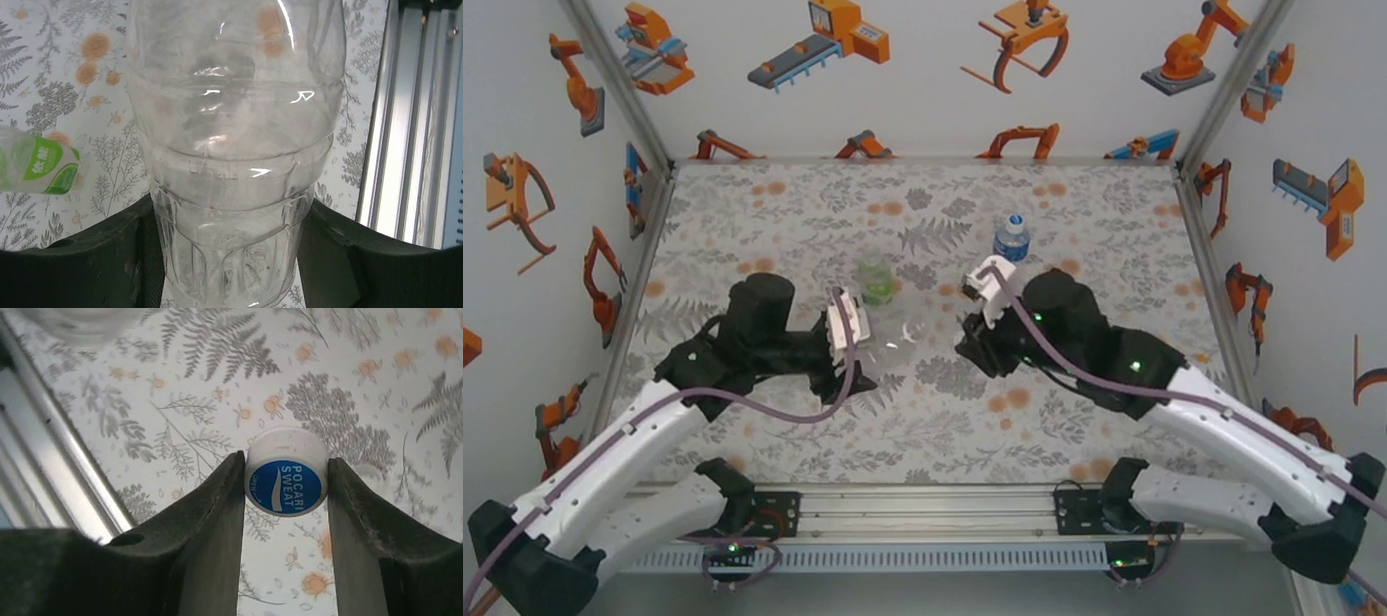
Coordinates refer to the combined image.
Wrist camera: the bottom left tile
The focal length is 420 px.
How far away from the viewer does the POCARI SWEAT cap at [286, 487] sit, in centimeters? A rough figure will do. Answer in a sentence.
From the viewpoint of this photo, the POCARI SWEAT cap at [286, 487] is 14 cm away.

